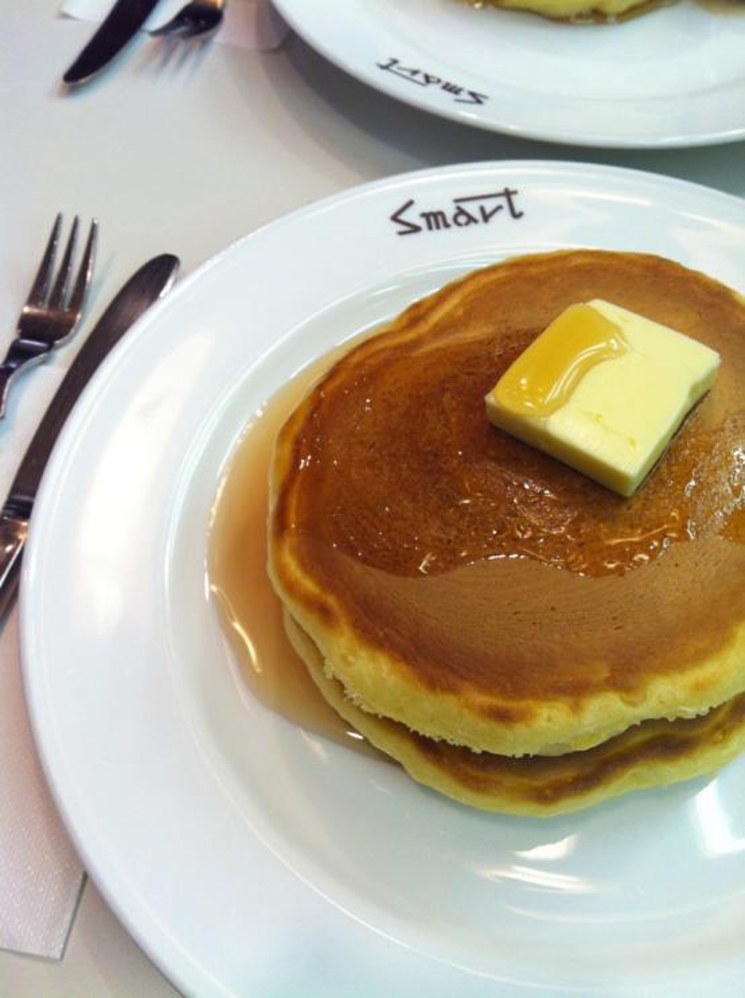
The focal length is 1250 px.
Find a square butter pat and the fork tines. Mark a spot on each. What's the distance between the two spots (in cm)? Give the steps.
Square butter pat: pixel (604, 390), depth ≈ 30.9 cm
Fork tines: pixel (65, 271), depth ≈ 40.9 cm
Gap across the image ≈ 16.5 cm
Depth gap = 40.9 − 30.9 = 10.0 cm
Total distance = √(gap across the image² + depth gap²) = √(16.5² + 10.0²) = 19.3 cm
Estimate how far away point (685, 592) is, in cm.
30.3
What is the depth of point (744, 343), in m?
0.337
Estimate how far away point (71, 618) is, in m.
0.318
